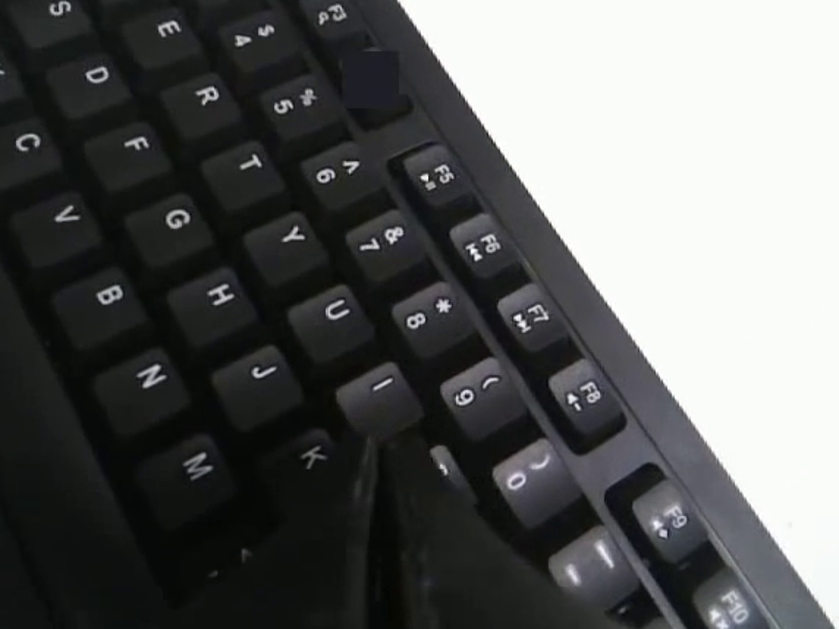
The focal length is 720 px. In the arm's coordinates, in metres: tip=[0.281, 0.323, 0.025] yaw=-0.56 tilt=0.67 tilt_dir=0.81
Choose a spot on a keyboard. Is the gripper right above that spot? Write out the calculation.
Keyboard: pixel (188, 264)
Spot straight below the gripper: (361, 527)
Offset right in the image ≈ -0.036 m
Offset up in the image ≈ 0.050 m
Image right, in the arm's axes = (cos(yaw), sin(yaw)) = (cos(-0.56), sin(-0.56)) = (0.847, -0.531)
Image up, in the arm's axes = (-sin(yaw), cos(yaw)) = (0.531, 0.847)
Move = offset right × image right + offset up × image up = -0.036 × (0.847, -0.531) + 0.050 × (0.531, 0.847) = (-0.004, 0.061) m
New position = tip + move = (0.281, 0.323) + (-0.004, 0.061) = (0.277, 0.384) m
Distance to move = √((-0.004)² + 0.061²) = 0.061 m
Lined up (within 0.02 m)? 0.061 ≥ 0.02, so no
